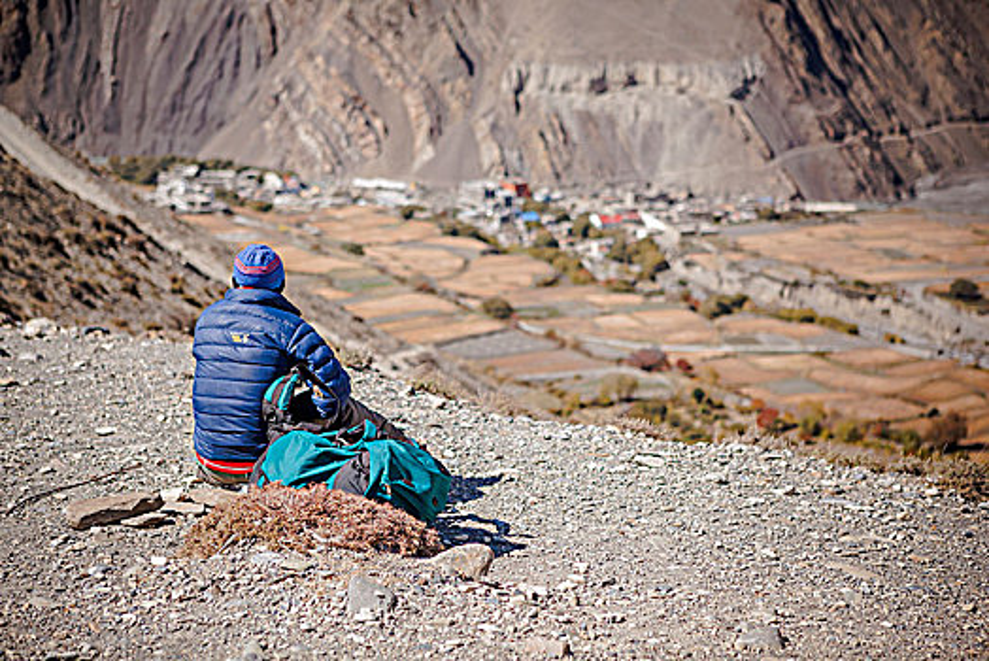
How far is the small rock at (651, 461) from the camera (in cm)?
691.8
